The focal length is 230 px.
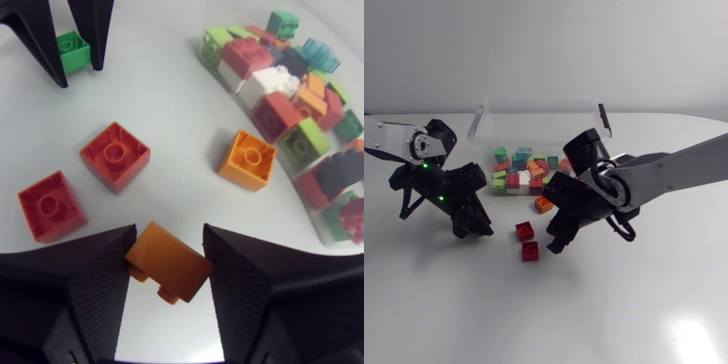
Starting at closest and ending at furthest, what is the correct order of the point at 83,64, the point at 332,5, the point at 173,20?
the point at 332,5 → the point at 83,64 → the point at 173,20

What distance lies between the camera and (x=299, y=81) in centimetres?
12.2

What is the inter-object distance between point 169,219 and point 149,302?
0.06 m

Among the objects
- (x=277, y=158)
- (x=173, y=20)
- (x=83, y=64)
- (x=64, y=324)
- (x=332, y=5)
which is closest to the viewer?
(x=64, y=324)

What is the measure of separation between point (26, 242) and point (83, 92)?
0.13 m

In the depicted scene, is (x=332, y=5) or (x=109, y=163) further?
(x=109, y=163)

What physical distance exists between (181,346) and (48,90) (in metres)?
0.22

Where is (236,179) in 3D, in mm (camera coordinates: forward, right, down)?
(157, 38, -2)

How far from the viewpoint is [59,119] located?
15.6cm

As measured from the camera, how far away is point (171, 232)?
14.4 cm

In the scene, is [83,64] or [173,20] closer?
[83,64]

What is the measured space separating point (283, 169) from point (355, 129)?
8.2 cm

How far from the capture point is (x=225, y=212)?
0.16 m

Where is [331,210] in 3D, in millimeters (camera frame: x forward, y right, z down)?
(142, 109, 22)

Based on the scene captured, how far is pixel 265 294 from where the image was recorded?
0.04 meters

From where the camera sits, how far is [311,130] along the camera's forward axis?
132 millimetres

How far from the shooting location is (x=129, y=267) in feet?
0.28

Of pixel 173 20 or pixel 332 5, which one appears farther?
pixel 173 20

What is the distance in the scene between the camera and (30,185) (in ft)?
0.44

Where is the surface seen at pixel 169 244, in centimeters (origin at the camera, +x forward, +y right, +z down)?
(8.4, -0.5, 2.3)

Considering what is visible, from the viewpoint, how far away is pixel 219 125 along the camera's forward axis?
0.597ft

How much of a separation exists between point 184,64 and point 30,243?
0.20 meters

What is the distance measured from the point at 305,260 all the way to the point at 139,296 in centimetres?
10.8
